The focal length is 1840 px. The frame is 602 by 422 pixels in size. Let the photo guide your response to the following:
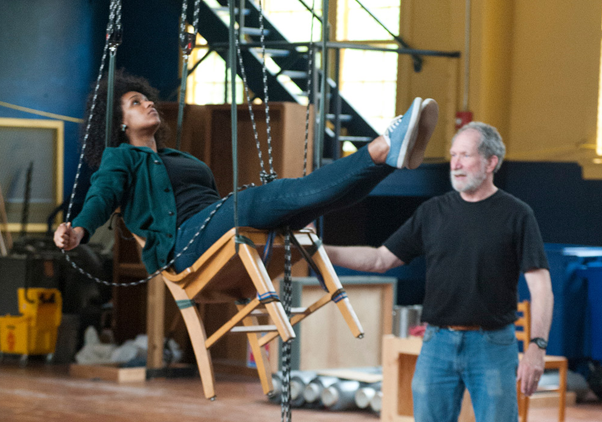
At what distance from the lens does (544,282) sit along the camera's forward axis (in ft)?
19.0

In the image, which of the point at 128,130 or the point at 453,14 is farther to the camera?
the point at 453,14

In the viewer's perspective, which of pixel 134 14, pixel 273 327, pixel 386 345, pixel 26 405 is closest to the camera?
pixel 273 327

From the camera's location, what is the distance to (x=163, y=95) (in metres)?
17.2

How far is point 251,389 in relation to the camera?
1271cm

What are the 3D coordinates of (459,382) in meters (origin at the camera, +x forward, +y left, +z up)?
(5.82, -0.50, -0.54)

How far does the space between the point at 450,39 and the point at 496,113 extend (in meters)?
0.82

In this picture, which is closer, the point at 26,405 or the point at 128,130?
the point at 128,130

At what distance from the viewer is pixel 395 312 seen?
31.2 feet

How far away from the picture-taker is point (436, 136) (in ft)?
49.0

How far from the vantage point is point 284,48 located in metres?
14.7

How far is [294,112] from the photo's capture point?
1343 cm

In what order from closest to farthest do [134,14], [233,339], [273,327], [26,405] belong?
1. [273,327]
2. [26,405]
3. [233,339]
4. [134,14]

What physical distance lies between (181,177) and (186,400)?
18.9 feet

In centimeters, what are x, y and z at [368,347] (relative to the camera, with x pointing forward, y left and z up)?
(1240, -45, -92)

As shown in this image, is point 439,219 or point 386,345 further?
point 386,345

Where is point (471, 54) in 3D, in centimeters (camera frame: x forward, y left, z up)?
(1448, -134, 123)

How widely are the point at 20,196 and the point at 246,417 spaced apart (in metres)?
6.76

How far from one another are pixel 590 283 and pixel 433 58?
3428 mm

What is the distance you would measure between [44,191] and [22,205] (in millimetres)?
413

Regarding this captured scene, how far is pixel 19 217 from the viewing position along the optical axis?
16859 millimetres

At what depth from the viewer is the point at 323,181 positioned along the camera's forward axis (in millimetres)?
5016

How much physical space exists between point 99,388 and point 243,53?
10.5 feet
